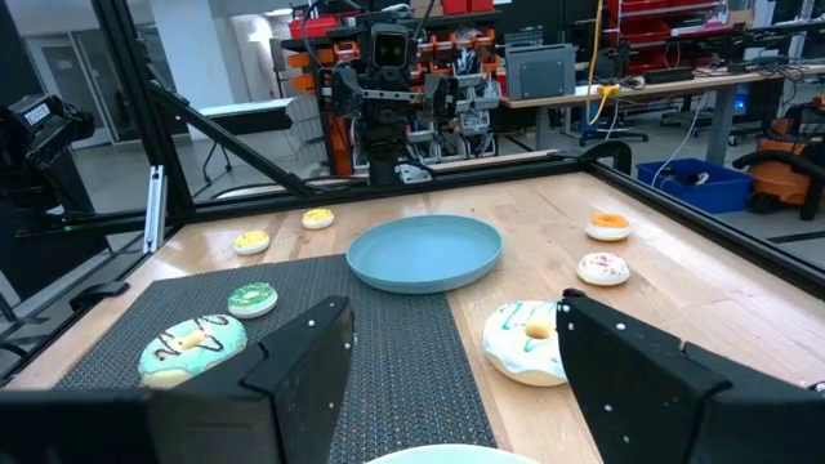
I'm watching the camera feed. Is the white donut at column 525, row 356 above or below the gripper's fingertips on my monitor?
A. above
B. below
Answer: B.
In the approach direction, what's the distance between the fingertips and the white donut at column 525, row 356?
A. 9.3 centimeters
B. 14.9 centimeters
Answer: B.
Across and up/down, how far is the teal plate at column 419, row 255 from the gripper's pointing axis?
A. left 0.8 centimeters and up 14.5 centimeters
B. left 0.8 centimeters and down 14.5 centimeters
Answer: B.
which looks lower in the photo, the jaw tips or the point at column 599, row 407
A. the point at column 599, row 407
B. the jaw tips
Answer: A.
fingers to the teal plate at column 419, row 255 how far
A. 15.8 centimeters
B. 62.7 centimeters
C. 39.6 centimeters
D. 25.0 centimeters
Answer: C.
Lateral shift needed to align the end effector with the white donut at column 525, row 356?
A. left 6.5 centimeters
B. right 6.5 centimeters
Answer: B.
